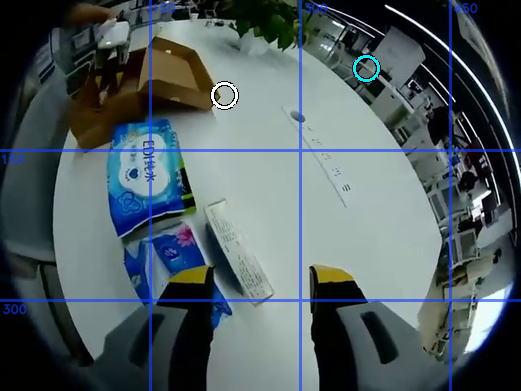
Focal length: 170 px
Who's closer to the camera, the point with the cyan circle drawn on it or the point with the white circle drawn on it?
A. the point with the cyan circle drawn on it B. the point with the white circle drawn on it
B
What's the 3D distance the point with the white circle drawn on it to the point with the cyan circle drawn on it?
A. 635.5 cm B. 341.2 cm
B
